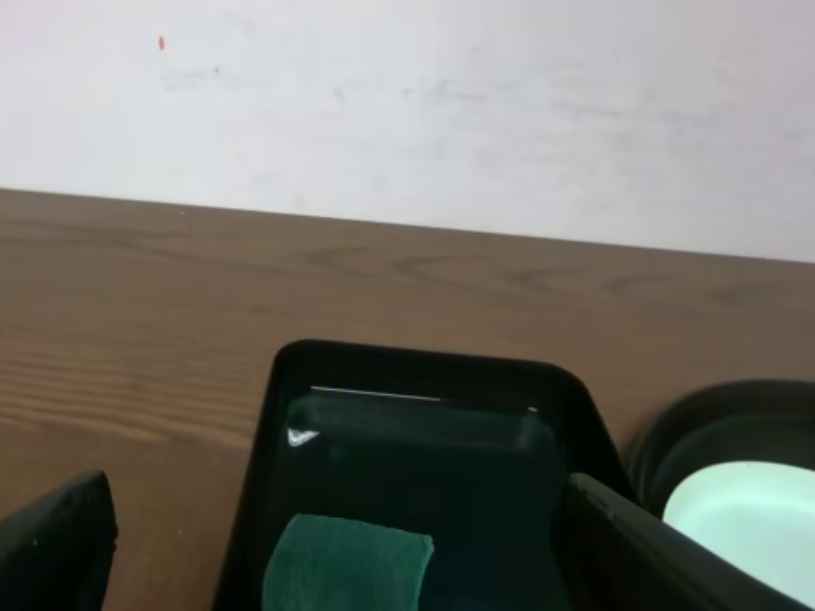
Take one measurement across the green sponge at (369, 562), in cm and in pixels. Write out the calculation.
Physical size ~ 6.8 cm
Edges: (269, 562), (428, 562)
Size in the image = 428 - 269 = 159 px
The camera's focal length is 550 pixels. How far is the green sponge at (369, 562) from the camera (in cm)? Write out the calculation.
Depth = focal length * physical size / size in the image = 550 * 6.8 / 159 = 23.5 cm
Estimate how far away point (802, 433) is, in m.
0.364
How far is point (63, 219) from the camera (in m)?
0.567
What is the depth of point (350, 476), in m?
0.306
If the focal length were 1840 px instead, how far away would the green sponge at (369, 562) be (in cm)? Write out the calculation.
Depth = focal length * physical size / size in the image = 1840 * 6.8 / 159 = 78.7 cm
